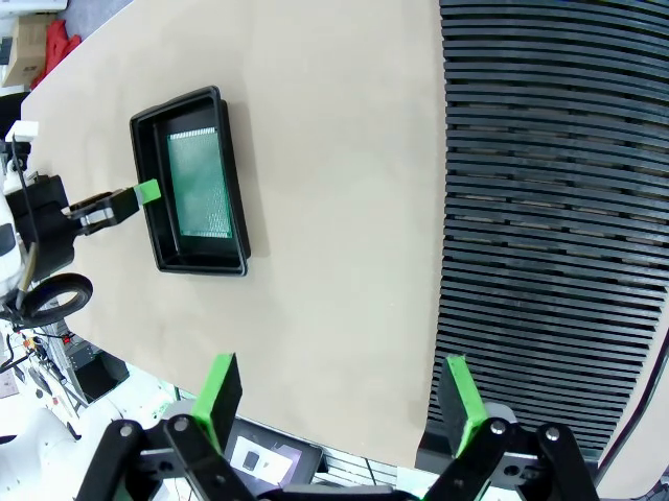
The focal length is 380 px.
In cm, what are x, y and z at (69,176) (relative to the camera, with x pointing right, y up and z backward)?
(-48.3, 15.5, -55.4)

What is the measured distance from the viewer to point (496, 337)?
269 millimetres

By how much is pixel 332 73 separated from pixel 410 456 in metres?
0.402

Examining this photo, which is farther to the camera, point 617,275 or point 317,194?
point 317,194

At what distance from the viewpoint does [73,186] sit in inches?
21.78

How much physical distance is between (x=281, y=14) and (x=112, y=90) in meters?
0.300

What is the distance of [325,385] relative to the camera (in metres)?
0.404

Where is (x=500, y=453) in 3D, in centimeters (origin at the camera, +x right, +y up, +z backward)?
(4.2, -4.8, -7.9)

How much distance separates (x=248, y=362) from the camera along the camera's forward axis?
456 mm

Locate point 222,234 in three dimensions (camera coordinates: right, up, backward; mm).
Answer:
(-123, 30, -400)

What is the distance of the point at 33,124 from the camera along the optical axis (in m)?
0.239

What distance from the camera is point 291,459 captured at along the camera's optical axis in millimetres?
663

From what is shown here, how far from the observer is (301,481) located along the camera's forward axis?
626mm

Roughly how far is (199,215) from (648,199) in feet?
1.401

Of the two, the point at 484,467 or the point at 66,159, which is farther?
the point at 66,159

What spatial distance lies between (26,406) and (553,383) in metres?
3.464

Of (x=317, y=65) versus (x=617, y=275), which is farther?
(x=317, y=65)

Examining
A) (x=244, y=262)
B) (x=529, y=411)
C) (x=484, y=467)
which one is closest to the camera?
(x=484, y=467)

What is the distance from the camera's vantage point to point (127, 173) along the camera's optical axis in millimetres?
457

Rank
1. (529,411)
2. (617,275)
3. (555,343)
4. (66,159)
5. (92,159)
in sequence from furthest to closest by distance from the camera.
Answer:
(66,159), (92,159), (529,411), (555,343), (617,275)

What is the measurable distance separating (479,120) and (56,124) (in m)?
0.709

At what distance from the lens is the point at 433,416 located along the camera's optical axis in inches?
12.68

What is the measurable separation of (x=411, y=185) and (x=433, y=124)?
0.051m
